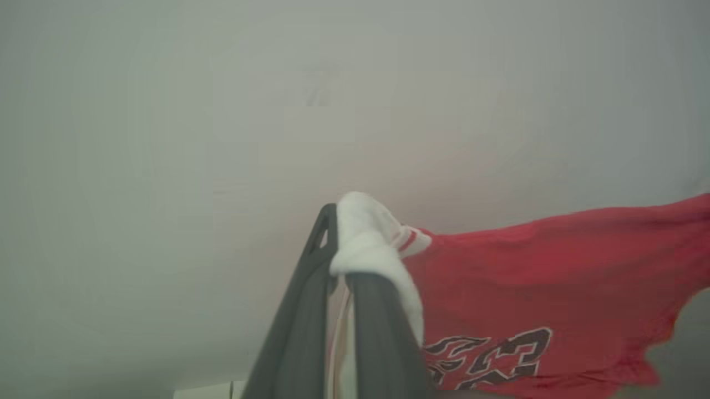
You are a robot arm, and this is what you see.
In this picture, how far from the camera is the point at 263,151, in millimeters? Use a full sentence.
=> The camera is separated from the point at 263,151 by 295mm.
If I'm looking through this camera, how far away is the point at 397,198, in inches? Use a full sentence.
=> The estimated depth of the point at 397,198 from the camera is 13.6in.
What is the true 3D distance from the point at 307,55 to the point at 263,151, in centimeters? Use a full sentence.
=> The 3D distance between the point at 307,55 and the point at 263,151 comes to 10.7cm.
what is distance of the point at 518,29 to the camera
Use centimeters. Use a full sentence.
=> The point at 518,29 is at a depth of 28.1cm.
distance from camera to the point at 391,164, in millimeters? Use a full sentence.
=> The point at 391,164 sits 324mm from the camera.
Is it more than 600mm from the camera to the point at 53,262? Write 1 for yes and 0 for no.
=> 0
